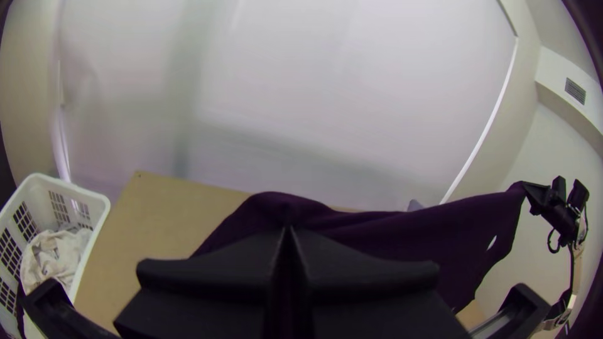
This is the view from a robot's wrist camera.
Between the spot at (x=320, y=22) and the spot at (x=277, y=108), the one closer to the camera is the spot at (x=320, y=22).
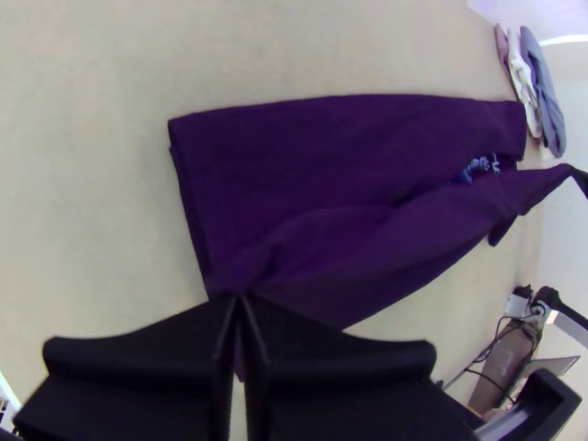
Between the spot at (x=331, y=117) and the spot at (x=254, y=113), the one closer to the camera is the spot at (x=254, y=113).
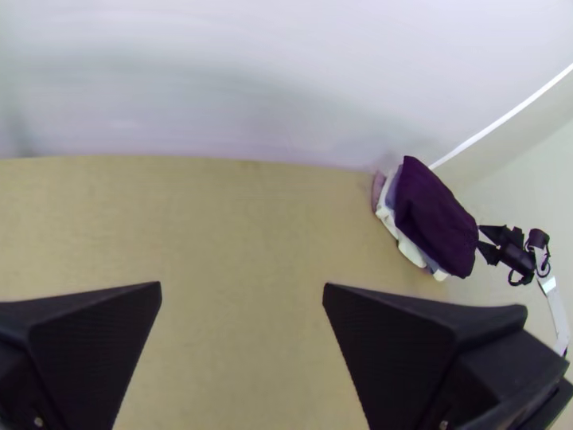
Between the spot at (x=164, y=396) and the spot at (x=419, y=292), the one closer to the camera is the spot at (x=164, y=396).
